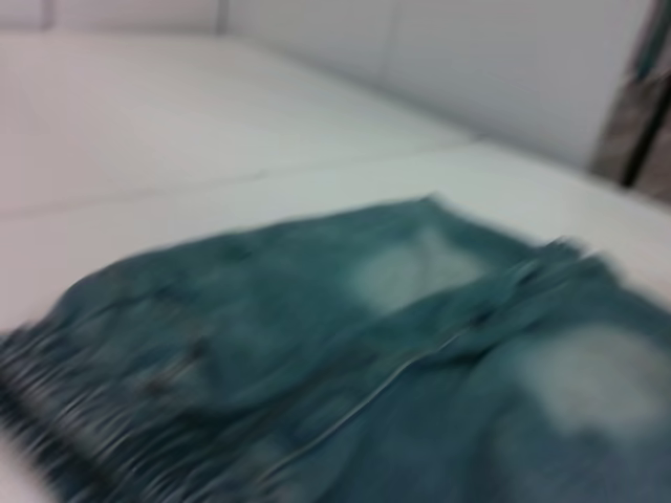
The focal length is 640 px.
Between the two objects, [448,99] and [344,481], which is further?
[448,99]

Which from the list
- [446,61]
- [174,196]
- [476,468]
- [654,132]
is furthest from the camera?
[654,132]

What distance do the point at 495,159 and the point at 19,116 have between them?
627 mm

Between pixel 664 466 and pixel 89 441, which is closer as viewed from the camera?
pixel 89 441

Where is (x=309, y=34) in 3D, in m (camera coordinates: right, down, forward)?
(-0.035, -0.419, 1.214)

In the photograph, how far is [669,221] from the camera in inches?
33.07

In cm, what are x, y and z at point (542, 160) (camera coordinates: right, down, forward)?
(33.3, -14.7, 99.8)

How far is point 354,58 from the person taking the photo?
3.833 ft

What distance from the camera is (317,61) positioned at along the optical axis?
47.97 inches

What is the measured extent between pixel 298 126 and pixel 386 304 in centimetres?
45.5

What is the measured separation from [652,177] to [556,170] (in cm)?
341.7

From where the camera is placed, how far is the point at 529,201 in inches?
31.51

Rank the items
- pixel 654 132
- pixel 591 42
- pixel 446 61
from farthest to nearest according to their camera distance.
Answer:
pixel 654 132, pixel 446 61, pixel 591 42

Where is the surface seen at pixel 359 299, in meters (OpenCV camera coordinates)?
(0.023, 0.033, 0.482)

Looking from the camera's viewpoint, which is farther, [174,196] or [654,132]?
[654,132]

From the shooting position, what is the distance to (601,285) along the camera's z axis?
0.571 meters

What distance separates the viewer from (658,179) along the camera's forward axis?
3920 millimetres

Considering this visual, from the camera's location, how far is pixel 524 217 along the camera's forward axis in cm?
74.2

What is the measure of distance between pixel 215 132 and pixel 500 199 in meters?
0.356

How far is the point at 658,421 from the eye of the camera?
1.387 ft

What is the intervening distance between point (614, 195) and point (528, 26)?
0.289 meters

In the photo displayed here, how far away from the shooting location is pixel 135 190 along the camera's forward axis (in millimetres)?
580

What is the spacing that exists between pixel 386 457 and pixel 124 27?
1.041 meters
